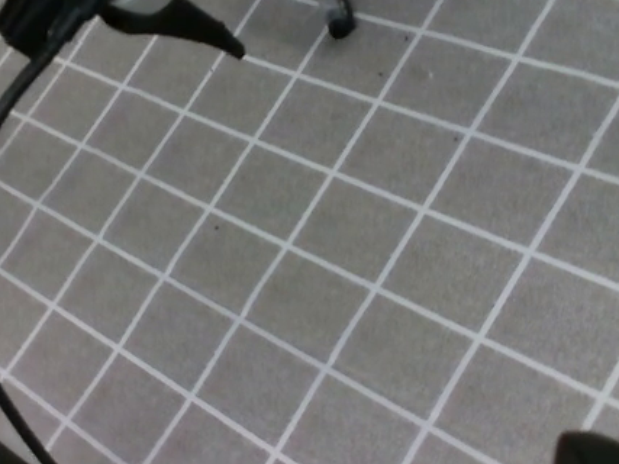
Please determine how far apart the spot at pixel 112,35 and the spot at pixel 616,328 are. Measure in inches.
12.3 in
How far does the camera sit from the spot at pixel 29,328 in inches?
16.5 in
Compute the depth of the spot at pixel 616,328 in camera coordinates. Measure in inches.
13.0 in
